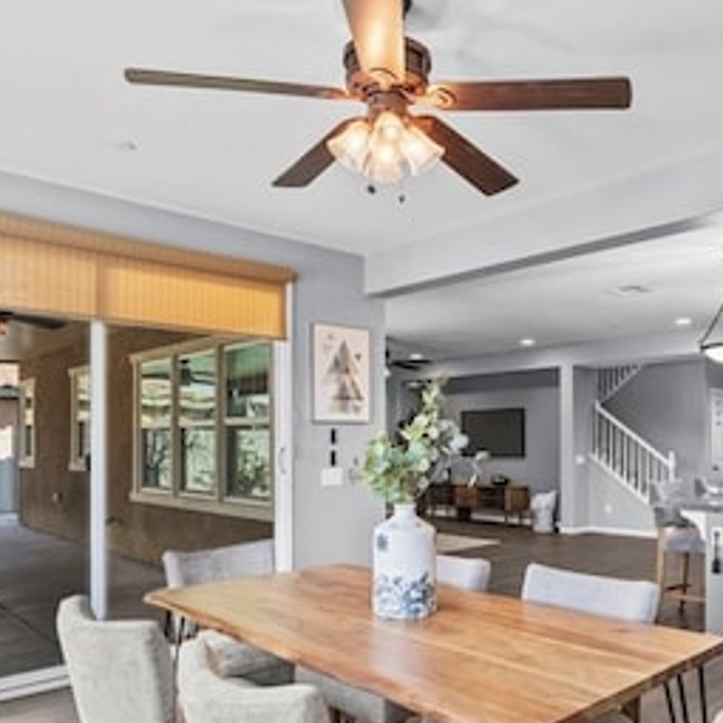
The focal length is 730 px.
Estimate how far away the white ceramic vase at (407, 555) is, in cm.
219.7
